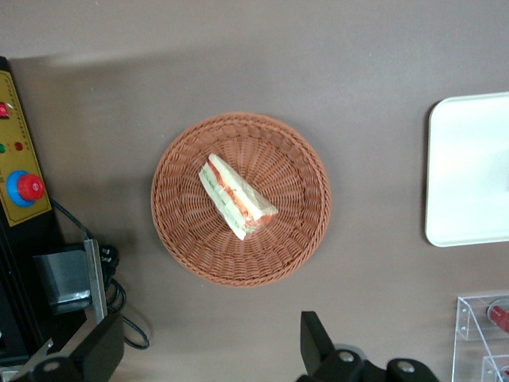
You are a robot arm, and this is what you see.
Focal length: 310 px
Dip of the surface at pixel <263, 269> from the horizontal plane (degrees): 54
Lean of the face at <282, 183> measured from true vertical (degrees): 88
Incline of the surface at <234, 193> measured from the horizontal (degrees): 37
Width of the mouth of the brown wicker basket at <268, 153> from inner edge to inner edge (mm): 275
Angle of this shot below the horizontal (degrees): 77
